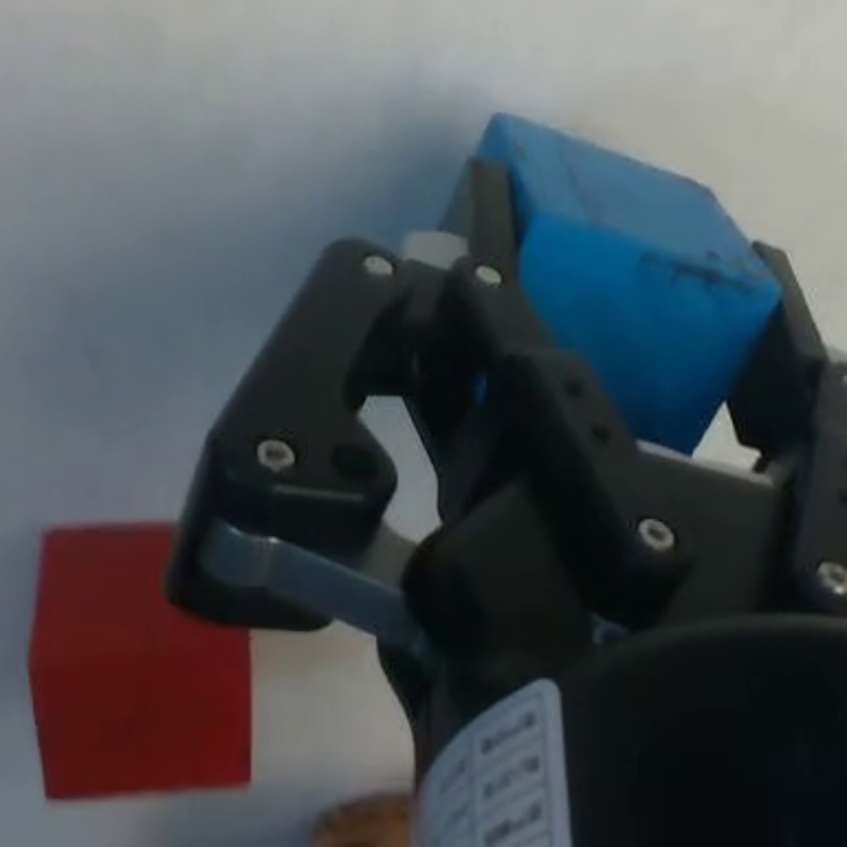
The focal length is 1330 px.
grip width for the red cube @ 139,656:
0.048 meters.
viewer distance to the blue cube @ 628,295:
0.212 meters.
